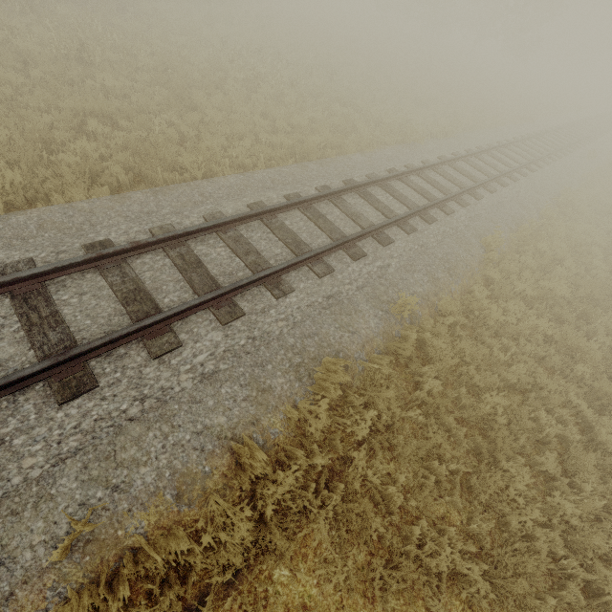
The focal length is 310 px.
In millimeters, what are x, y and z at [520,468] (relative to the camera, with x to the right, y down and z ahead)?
(3478, 2626, 4957)

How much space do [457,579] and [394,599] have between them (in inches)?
38.3

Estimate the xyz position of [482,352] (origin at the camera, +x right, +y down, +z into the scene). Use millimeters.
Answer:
(3561, 936, 6176)

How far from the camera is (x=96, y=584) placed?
3068 millimetres

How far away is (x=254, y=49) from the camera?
1580 cm

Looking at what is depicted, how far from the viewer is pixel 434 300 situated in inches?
274

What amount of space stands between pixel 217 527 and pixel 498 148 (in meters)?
17.9

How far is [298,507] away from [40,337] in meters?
3.94

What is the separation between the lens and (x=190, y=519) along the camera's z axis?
11.9 ft

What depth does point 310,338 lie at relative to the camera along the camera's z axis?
17.2 feet

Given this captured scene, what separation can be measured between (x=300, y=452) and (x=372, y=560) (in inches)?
57.8

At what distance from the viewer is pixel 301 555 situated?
385 centimetres

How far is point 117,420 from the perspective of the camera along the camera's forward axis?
3.72 meters

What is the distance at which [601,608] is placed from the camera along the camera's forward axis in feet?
13.9

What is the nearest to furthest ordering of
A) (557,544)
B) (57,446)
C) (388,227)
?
1. (57,446)
2. (557,544)
3. (388,227)

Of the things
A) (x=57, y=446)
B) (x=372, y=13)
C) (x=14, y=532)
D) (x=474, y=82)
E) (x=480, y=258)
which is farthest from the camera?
(x=372, y=13)

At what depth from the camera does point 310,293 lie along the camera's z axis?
5.72 meters

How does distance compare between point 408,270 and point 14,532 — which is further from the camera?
point 408,270

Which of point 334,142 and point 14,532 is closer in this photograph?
point 14,532

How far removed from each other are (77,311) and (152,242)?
62.5 inches

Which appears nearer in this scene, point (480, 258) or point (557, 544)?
point (557, 544)

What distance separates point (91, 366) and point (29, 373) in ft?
1.95
